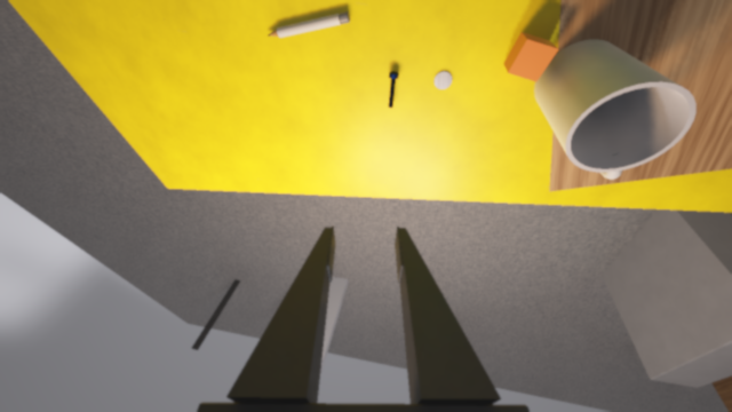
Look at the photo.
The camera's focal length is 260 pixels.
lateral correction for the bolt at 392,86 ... Right.
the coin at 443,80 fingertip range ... 0.235 meters.
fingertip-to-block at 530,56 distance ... 0.233 meters.
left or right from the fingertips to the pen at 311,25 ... Left.
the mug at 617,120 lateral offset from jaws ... 0.224 meters to the right.
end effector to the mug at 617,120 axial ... 0.139 meters.
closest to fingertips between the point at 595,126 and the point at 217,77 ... The point at 595,126.
